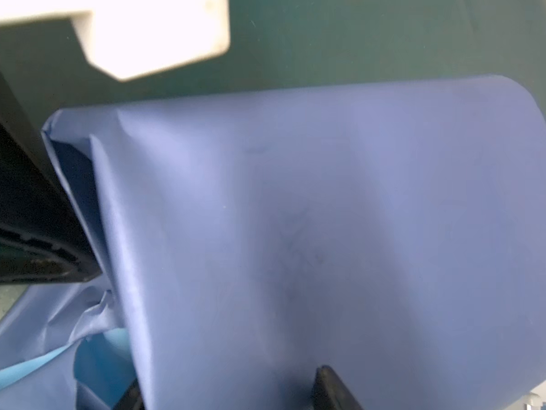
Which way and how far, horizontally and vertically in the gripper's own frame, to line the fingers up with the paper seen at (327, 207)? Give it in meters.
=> right by 0.036 m and up by 0.039 m
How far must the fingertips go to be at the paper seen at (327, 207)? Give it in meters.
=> ~0.064 m
